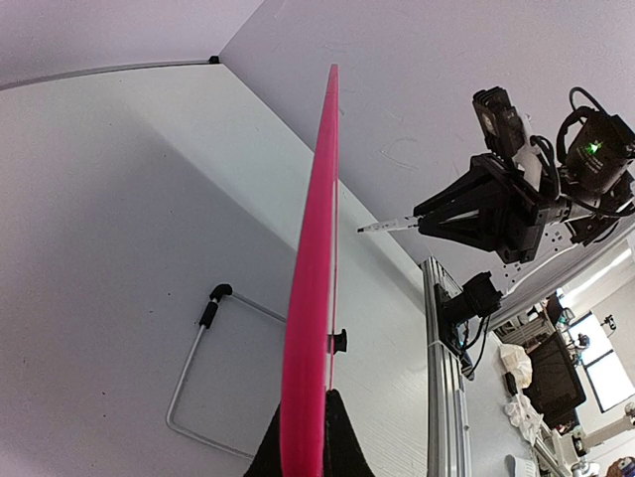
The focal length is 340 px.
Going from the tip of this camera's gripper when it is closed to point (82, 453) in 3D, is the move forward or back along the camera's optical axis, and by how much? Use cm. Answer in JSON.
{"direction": "forward", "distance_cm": 5.9}

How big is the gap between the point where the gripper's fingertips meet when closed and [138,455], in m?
0.18

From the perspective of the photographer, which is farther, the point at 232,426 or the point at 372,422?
the point at 372,422

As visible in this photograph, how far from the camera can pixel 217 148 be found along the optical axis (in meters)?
0.48

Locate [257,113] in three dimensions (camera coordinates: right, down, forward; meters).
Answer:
(-0.104, -0.246, 0.665)

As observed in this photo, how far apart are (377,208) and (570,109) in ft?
1.74

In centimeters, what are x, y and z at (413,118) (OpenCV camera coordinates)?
(23.2, -25.0, 68.9)

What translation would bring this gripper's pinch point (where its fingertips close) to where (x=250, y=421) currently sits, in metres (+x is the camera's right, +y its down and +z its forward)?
(-0.049, 0.111, 0.166)

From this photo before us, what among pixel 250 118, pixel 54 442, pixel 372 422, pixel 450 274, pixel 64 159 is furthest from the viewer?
pixel 450 274

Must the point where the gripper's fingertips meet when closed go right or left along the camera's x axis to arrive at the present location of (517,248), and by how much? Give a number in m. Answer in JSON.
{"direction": "right", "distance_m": 0.183}

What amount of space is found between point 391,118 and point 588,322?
373.0 centimetres

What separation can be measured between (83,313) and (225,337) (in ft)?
0.43

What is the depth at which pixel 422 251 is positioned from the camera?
0.83 meters

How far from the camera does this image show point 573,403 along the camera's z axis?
4.207ft

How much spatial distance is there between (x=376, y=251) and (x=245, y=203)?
0.32 meters

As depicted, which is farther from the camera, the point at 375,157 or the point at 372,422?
the point at 375,157

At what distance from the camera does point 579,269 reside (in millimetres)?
628

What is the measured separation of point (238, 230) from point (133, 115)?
209 mm

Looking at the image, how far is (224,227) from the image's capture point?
39.3 centimetres

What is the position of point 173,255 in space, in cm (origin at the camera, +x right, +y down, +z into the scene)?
(-13.2, 2.3, 31.3)

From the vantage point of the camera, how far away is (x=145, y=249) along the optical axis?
0.29 metres

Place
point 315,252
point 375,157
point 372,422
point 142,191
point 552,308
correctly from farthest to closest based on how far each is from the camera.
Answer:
point 552,308, point 375,157, point 372,422, point 142,191, point 315,252

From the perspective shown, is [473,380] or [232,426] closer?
[232,426]

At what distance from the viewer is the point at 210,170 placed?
0.44 m

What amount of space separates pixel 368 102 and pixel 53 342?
70.6 cm

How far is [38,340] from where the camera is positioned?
0.17 metres

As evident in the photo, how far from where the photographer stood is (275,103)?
2.469 ft
